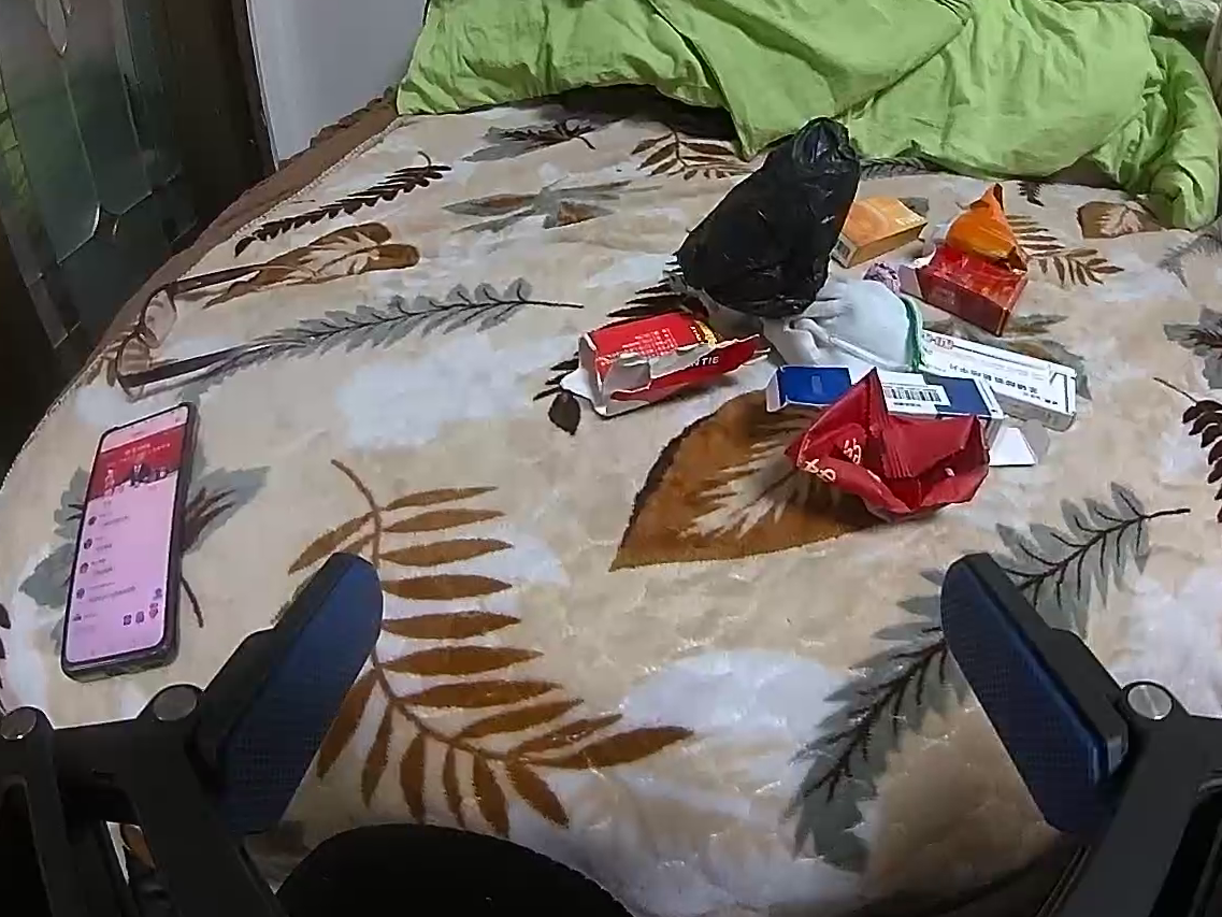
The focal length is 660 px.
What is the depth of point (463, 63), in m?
0.732
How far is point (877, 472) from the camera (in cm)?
27.1
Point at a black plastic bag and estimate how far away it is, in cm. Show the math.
Pixel: (758, 254)
Endpoints: (716, 302), (857, 157)
Apparent size = √((857 − 716)² + (302 − 157)²) = 202 px
Physical size ≈ 10.9 cm
Distance = focal length × physical size ÷ apparent size = 660 × 10.9 ÷ 202 = 35.6 cm
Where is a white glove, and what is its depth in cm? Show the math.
Pixel: (859, 327)
Endpoints: (775, 320), (916, 334)
Apparent size = √((916 − 775)² + (334 − 320)²) = 142 px
Physical size ≈ 8.1 cm
Distance = focal length × physical size ÷ apparent size = 660 × 8.1 ÷ 142 = 37.6 cm
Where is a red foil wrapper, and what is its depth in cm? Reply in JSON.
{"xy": [901, 468], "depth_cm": 26.7}
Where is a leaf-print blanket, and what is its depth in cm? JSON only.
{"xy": [662, 662], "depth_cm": 22.5}
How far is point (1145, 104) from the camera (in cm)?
66.3
